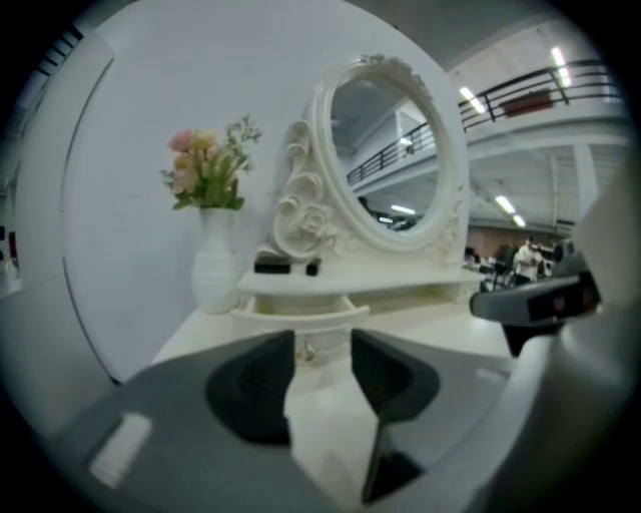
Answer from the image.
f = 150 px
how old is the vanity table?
i can't tell its age from a photo.
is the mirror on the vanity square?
no, the mirror is oval.
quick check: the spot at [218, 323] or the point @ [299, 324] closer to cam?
The point @ [299, 324].
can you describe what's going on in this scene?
a gripper with dark fingertips is reaching toward a white vanity with an ornate mirror and a vase of flowers. behind it there's a large indoor space with bright ceiling lights, an upper level with a black railing, and a person in the background.
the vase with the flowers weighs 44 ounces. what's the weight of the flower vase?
44 ounces
